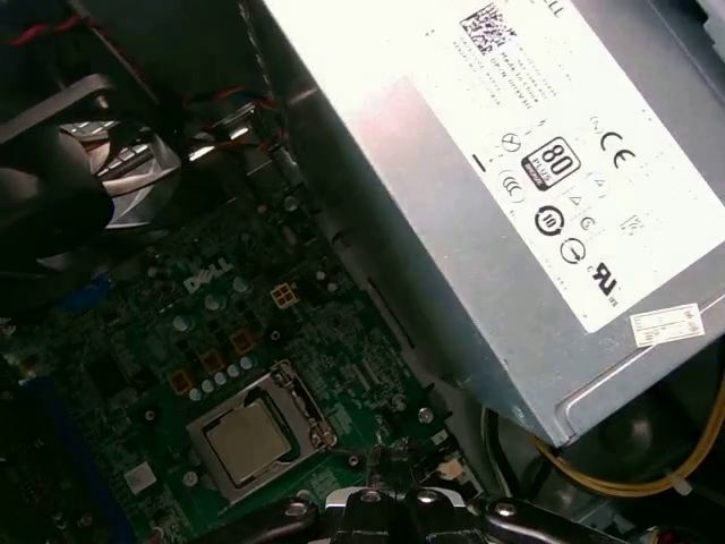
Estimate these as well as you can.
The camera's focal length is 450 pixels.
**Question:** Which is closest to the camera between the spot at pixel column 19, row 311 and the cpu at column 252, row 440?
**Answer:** The spot at pixel column 19, row 311, by the look of it.

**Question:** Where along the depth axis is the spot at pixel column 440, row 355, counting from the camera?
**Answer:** 17.2cm.

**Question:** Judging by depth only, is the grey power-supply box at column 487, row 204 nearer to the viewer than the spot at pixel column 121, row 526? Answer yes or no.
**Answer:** Yes

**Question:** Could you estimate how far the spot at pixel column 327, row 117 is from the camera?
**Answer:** Roughly 11.3cm from the viewpoint.

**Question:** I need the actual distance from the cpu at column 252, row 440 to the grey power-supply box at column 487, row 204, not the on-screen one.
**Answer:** I'd say 18.0cm.

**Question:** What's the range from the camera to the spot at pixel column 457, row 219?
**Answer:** Looks like 10.0cm.

